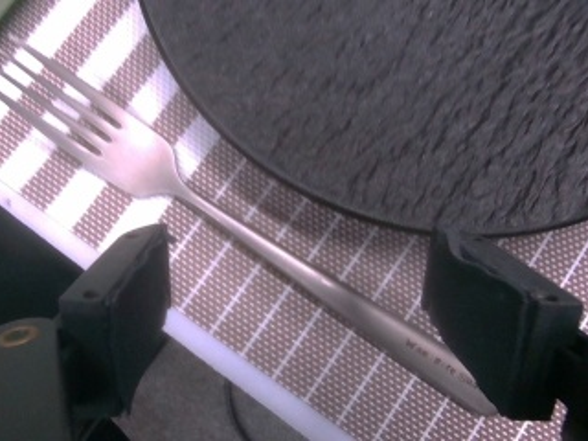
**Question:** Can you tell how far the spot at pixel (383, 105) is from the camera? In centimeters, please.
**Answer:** About 13.1 centimeters.

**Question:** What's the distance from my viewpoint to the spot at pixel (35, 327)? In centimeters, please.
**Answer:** About 6.1 centimeters.

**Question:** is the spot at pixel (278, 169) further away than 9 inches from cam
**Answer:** No.

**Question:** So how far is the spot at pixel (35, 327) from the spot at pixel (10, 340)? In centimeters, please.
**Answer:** About 0.4 centimeters.

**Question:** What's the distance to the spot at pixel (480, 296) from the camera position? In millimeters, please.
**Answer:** About 79 millimeters.

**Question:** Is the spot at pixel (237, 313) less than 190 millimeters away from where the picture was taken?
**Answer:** Yes.

